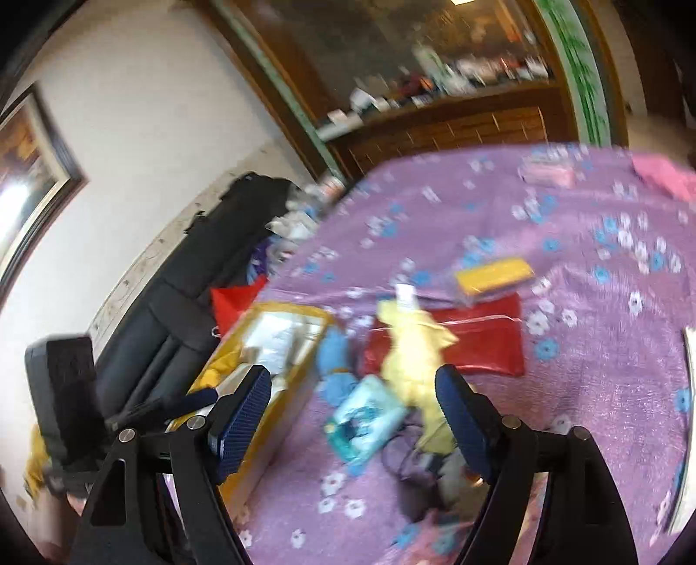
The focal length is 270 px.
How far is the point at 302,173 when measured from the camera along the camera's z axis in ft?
5.902

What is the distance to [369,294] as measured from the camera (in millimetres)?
381

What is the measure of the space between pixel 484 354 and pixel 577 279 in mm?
148

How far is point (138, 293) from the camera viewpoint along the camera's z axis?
1.116 meters

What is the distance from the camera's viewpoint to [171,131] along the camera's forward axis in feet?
3.614

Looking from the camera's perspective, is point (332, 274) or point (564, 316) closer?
point (564, 316)

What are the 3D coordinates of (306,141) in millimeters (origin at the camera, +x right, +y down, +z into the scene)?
(-282, -1006, 1493)

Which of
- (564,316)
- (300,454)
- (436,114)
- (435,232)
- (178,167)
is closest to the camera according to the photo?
(564,316)

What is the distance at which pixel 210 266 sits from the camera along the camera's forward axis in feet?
3.904

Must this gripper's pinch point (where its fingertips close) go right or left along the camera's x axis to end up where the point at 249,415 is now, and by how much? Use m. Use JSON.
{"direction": "left", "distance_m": 0.038}

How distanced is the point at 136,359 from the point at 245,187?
42.54 inches

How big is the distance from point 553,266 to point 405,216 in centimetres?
28.6

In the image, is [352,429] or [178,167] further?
[178,167]

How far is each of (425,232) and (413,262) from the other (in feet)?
0.233

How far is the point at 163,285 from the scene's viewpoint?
107.5 cm

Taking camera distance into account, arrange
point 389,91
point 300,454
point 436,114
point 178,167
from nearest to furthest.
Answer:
point 300,454 < point 436,114 < point 389,91 < point 178,167

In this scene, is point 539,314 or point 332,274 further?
point 332,274

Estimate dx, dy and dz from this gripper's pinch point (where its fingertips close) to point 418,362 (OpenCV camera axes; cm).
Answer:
(5.9, 2.0, 9.8)

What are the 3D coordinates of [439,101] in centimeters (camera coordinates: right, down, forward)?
(34.9, -77.4, 80.4)

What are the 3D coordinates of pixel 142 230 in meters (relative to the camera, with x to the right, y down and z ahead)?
(-1.143, -0.373, 1.111)

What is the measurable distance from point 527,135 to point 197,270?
156.8 cm

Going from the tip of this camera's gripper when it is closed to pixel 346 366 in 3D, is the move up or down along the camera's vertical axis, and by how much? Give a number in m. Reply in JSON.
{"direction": "down", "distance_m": 0.040}

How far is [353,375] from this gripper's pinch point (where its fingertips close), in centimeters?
17.7

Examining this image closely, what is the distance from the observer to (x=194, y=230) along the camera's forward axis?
1220 mm

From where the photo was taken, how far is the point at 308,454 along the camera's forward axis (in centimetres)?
25.6

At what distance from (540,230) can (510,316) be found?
15.6cm

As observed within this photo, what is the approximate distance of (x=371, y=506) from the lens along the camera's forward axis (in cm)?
18.8
